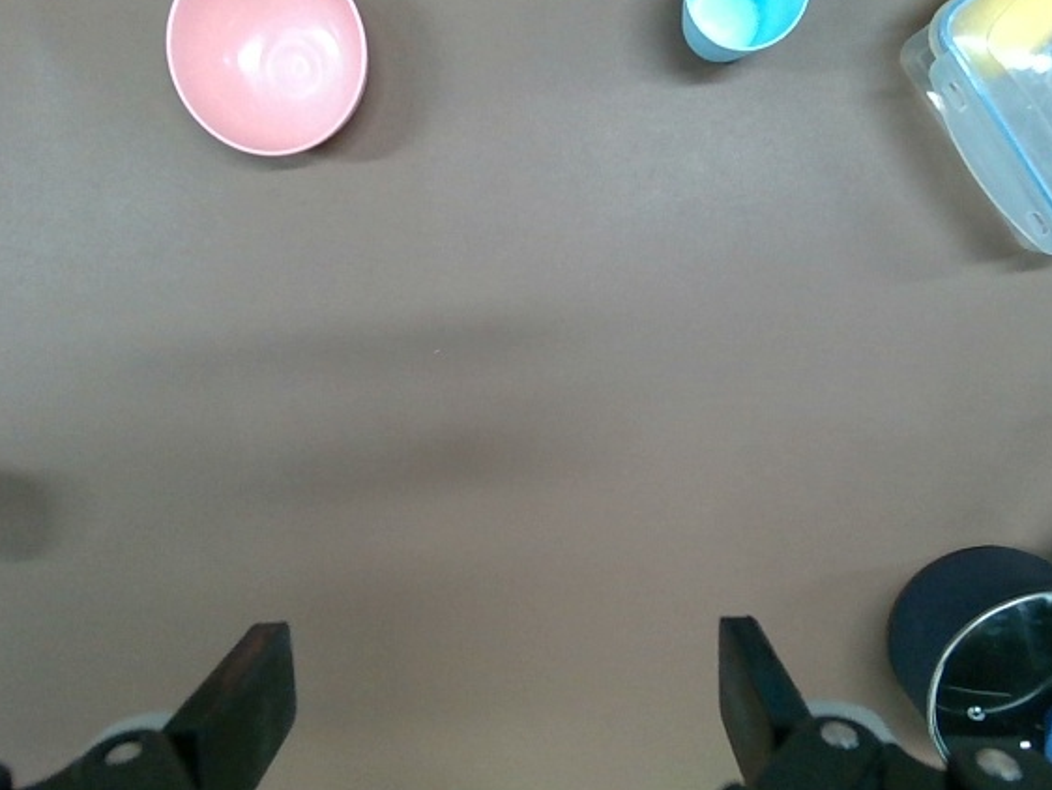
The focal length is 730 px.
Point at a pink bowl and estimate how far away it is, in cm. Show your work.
Pixel: (266, 53)
Edges: (167, 47), (365, 47)
Span in pixels = 365 − 167 = 198 px
True span ≈ 13.1 cm
Distance = focal length × true span ÷ span in pixels = 730 × 13.1 ÷ 198 = 48.3 cm
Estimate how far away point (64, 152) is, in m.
0.54
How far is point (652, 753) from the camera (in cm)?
62.8
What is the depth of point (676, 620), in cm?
60.3
